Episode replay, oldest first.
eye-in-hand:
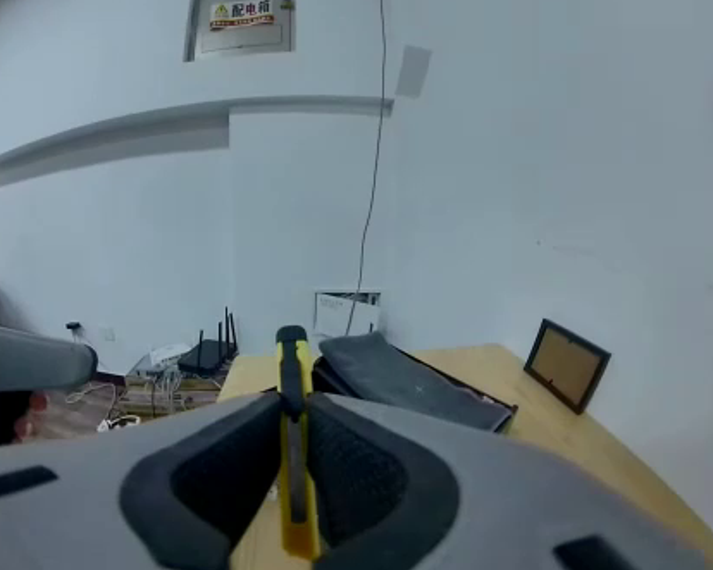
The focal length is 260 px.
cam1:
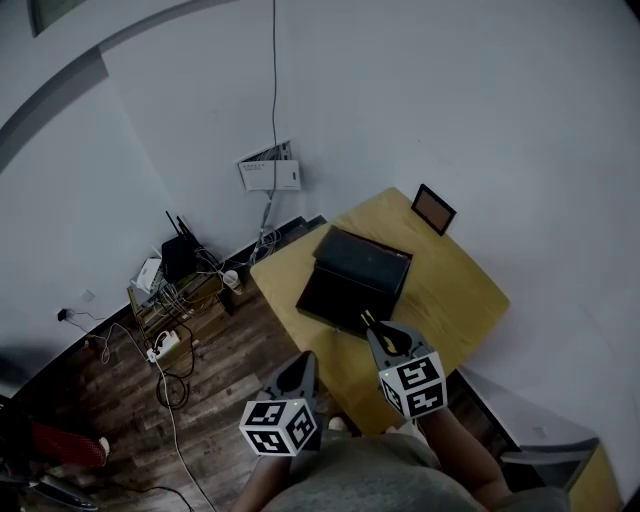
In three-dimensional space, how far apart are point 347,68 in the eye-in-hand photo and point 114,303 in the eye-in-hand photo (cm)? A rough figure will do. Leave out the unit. 157
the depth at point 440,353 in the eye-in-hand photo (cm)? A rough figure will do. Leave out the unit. 56
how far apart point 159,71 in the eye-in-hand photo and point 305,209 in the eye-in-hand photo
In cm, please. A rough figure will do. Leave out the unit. 87
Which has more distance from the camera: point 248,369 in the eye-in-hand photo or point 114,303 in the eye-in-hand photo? point 114,303 in the eye-in-hand photo
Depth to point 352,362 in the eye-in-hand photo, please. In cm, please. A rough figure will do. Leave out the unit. 36
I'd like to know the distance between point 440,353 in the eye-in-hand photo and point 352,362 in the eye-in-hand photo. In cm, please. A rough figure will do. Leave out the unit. 27
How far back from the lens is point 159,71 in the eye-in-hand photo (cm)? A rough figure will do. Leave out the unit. 65
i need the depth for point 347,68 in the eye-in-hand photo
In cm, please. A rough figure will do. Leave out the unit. 82
